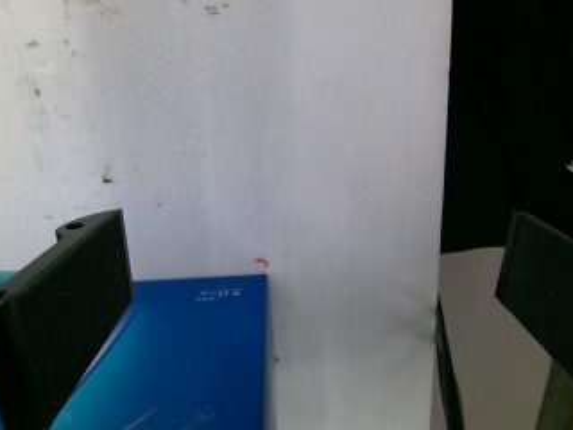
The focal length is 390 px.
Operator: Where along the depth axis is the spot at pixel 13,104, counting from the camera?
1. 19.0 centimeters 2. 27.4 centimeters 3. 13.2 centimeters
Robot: 2. 27.4 centimeters
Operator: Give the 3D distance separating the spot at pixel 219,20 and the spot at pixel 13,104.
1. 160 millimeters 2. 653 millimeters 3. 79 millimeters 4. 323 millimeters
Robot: 1. 160 millimeters
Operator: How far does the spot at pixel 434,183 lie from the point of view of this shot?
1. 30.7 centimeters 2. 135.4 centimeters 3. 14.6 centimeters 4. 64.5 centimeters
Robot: 1. 30.7 centimeters
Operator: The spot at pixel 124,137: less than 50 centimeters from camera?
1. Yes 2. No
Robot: 1. Yes
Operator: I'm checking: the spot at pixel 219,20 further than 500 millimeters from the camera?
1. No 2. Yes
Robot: 1. No
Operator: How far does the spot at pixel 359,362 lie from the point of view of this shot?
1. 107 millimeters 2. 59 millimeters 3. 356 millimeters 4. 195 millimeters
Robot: 3. 356 millimeters
